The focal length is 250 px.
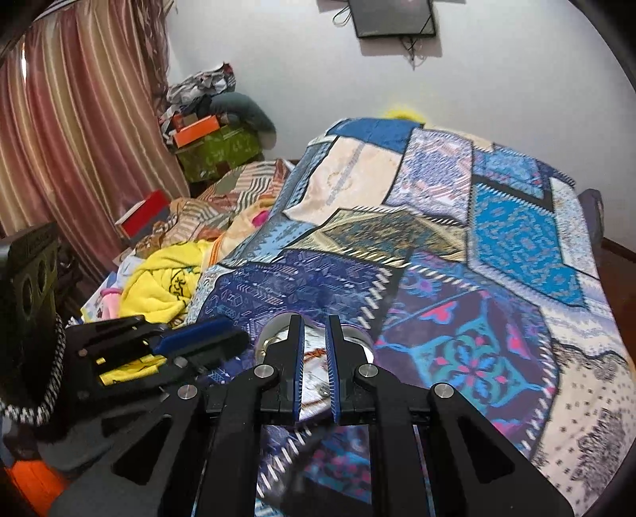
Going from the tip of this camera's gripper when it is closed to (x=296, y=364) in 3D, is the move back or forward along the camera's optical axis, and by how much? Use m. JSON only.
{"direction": "back", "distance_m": 0.044}

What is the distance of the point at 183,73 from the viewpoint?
1375 millimetres

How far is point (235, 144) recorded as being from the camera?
4.657 ft

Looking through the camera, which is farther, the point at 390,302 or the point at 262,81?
the point at 262,81

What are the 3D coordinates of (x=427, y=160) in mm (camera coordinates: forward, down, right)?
(493, -240, 275)

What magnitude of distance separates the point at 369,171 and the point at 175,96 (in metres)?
1.538

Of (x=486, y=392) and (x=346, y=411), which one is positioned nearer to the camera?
(x=346, y=411)

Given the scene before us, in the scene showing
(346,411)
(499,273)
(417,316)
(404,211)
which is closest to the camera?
(346,411)

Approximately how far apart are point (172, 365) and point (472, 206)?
0.518 meters

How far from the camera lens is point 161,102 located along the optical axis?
1387mm

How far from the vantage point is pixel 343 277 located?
25.1 centimetres

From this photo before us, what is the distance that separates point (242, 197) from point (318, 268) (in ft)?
2.438

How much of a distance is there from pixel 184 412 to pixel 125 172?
1.879 metres

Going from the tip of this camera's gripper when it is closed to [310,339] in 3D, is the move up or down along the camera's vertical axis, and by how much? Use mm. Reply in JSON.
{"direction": "down", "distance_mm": 30}

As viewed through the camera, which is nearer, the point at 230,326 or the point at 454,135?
the point at 230,326

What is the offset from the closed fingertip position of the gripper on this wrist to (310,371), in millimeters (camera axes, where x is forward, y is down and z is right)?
(57, 51, -1)

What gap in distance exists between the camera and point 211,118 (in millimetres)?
1180

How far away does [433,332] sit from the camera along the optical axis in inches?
7.50

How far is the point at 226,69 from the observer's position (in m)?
1.213

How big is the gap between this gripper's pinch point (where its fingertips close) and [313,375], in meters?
0.076

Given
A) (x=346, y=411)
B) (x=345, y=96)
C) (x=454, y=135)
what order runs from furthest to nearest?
(x=345, y=96), (x=454, y=135), (x=346, y=411)

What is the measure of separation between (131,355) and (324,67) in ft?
4.882

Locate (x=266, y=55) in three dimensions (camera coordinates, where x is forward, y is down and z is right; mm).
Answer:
(1099, -1289, -272)

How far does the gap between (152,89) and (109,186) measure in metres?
0.849

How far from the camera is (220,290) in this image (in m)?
0.291

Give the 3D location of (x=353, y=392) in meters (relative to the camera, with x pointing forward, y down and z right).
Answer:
(0.072, 0.042, 0.014)

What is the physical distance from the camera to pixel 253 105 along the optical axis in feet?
4.227
